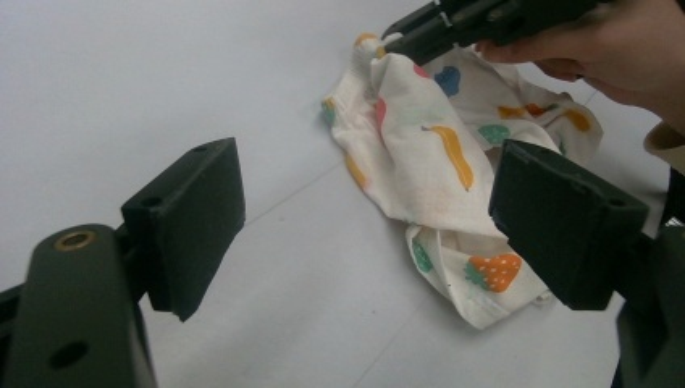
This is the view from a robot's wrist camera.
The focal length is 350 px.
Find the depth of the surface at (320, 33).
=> ~28.2 cm
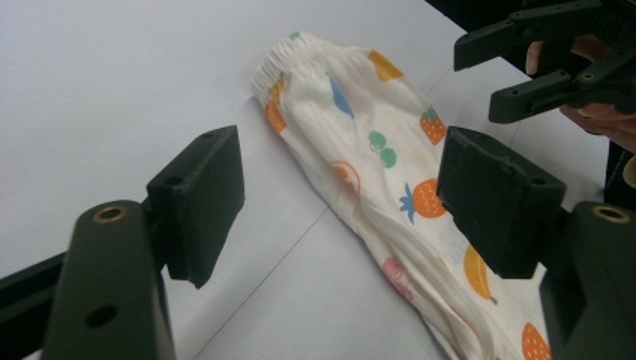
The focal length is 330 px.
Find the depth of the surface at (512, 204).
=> ~7.8 cm
